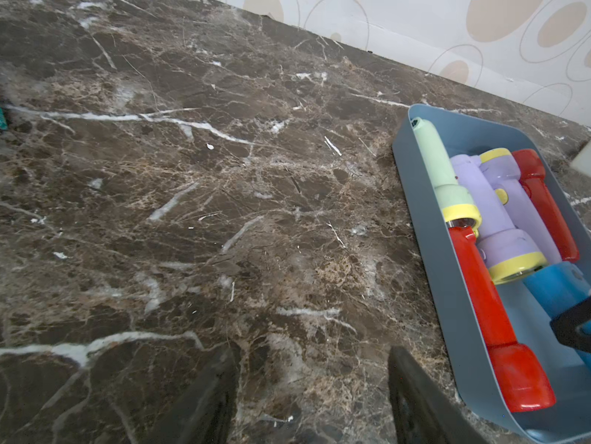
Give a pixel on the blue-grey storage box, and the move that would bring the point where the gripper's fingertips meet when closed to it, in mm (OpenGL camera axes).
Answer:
[527, 319], offset (211, -34, -123)

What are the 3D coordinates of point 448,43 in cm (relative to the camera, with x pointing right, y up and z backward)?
(25.0, 27.2, -38.7)

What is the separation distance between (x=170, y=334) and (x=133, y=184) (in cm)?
10.5

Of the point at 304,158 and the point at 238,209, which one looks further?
the point at 304,158

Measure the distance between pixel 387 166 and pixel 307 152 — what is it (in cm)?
9.1

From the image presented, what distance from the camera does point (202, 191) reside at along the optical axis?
200 millimetres

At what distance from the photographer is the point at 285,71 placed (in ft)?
0.954

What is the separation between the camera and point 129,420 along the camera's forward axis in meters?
0.134

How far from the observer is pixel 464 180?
0.234 m

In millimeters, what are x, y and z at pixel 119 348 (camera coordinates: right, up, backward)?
(-98, -66, -146)

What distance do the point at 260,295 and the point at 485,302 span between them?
0.164 meters

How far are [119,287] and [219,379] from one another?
0.117 meters

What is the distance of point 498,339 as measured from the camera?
161 mm

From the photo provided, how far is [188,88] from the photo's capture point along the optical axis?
0.795ft

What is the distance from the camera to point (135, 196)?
0.610 feet

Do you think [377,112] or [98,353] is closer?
[98,353]

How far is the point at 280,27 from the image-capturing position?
0.327 meters

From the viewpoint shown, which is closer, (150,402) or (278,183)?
(150,402)
